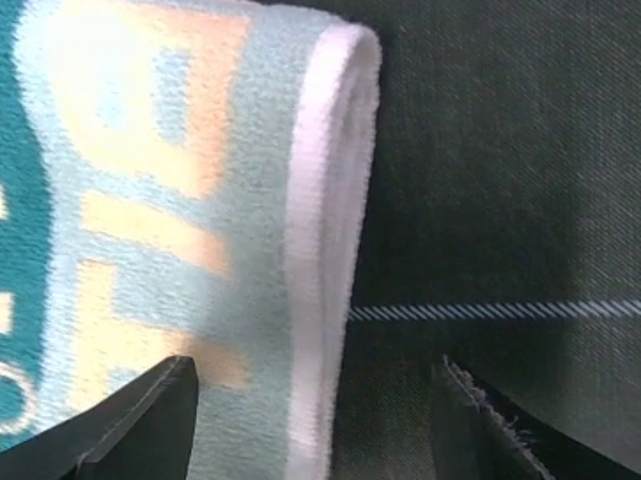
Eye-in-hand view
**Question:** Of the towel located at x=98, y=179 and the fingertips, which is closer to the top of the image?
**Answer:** the towel located at x=98, y=179

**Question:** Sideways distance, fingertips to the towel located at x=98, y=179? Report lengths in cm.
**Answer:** 4.4 centimetres left

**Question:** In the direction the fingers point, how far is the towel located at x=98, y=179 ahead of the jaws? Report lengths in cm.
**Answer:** about 3.0 centimetres

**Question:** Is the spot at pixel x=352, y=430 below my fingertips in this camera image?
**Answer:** yes

